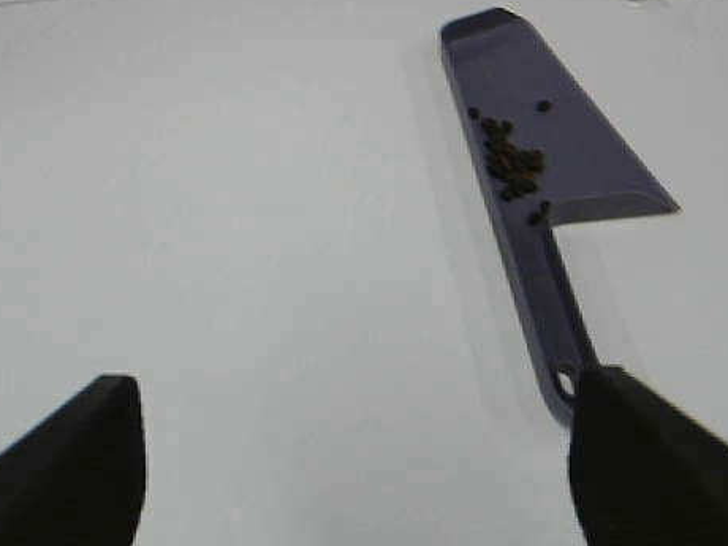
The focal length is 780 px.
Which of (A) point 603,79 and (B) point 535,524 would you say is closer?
(B) point 535,524

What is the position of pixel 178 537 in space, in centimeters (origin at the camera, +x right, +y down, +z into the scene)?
(-8.6, 12.2, 37.3)

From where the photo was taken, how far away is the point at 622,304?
0.445 meters

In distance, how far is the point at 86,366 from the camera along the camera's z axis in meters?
0.434

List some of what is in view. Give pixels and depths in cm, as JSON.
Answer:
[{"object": "beans", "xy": [515, 165], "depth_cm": 51.1}, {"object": "dustpan", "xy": [594, 168], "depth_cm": 51.1}]

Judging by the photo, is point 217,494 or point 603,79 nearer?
point 217,494

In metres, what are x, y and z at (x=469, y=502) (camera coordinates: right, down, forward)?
(0.049, 0.107, 0.377)

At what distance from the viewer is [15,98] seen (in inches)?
22.80

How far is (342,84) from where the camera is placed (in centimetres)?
57.6

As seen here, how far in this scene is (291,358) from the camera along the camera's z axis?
0.431 m

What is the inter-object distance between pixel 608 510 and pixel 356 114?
0.469 meters

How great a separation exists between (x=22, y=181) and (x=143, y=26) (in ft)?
0.598

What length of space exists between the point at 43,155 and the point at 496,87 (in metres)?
0.325

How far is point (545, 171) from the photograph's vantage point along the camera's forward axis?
0.510m

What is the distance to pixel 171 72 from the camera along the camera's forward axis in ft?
1.946

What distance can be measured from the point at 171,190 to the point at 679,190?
32.9 centimetres

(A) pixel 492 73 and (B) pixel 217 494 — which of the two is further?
(A) pixel 492 73

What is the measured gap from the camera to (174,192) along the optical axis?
51.4 centimetres
